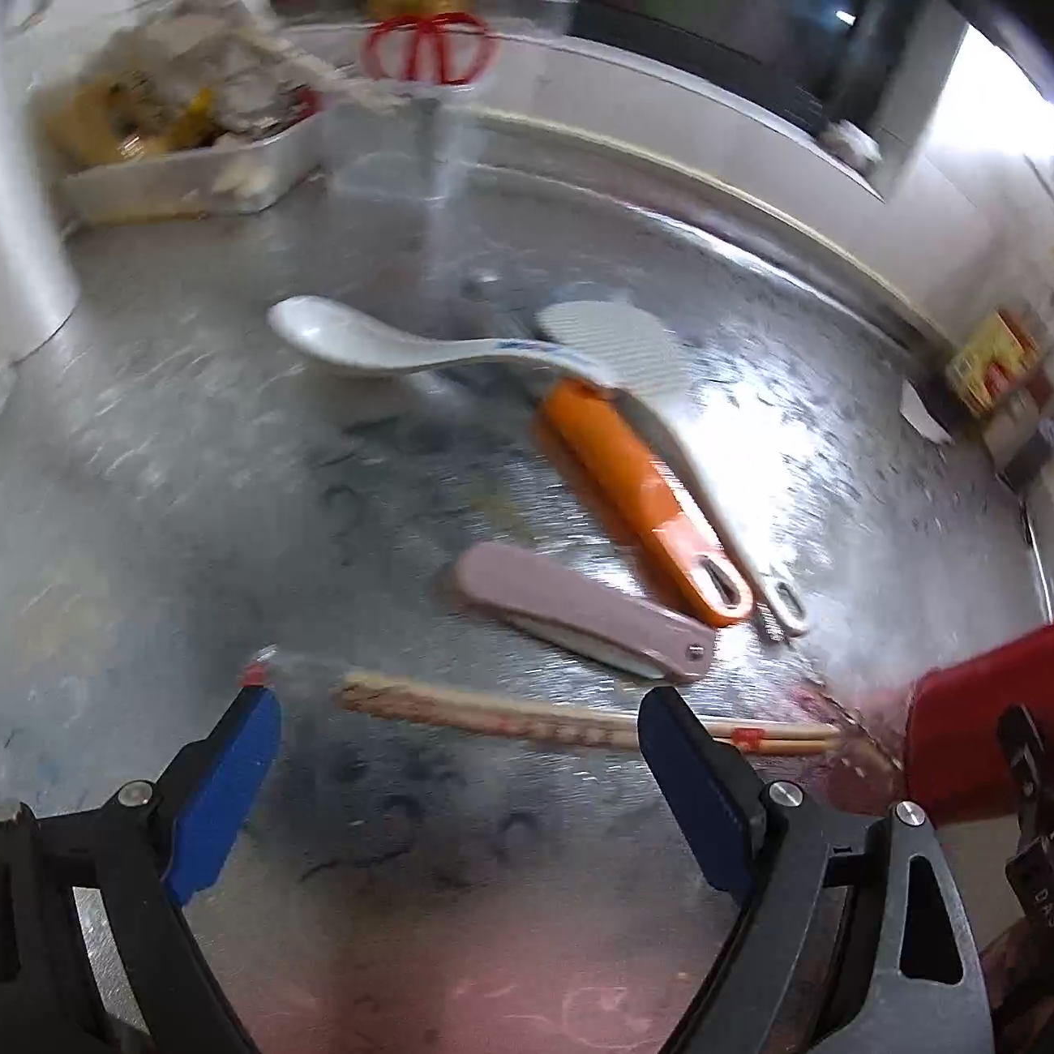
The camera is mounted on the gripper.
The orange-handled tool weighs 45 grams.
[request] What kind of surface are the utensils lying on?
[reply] A shiny, scuffed metal countertop
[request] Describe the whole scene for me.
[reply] A gripper with blue pads on its fingers reaches over a shiny metal counter where several utensils lie, including a white spoon, a white paddle, an orange-handled tool and a pink-handled folding tool. A pair of light wooden sticks in clear wrapping lies between the gripper's fingers. A clear container of assorted items and some red scissor-like handles are at the back, near a pale wall.
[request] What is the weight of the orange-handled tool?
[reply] 45 grams
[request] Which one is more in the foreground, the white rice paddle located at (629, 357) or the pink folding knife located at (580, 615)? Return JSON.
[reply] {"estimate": "pink folding knife"}
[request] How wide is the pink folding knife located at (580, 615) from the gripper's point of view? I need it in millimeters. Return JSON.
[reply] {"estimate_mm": 25}
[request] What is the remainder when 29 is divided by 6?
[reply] 5
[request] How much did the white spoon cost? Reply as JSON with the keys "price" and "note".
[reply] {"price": null, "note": "The photo doesn't show what the spoon cost."}
